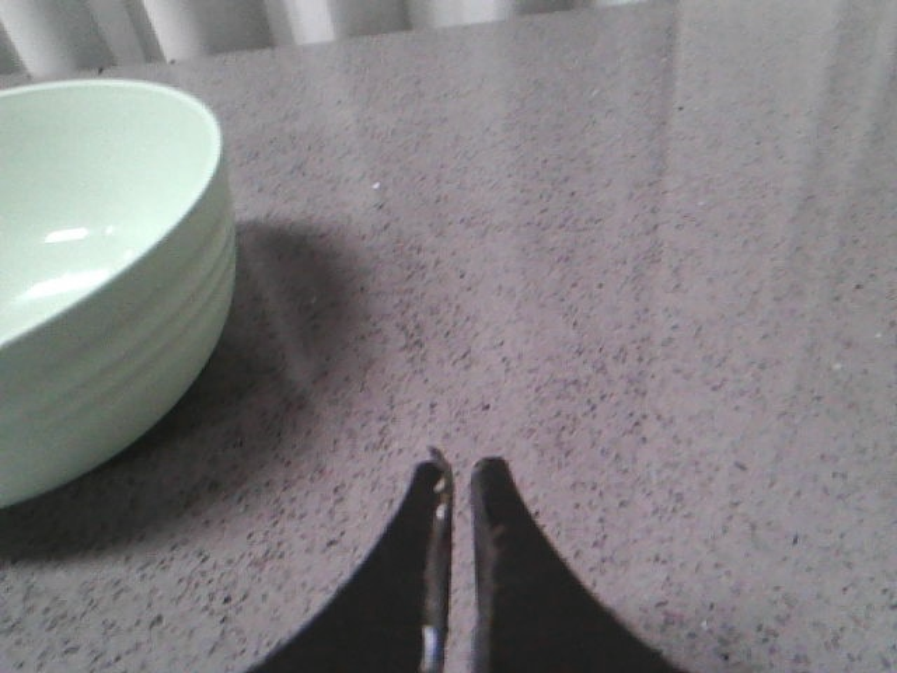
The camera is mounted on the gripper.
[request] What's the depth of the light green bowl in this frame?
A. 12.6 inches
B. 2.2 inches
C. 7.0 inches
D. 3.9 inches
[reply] A
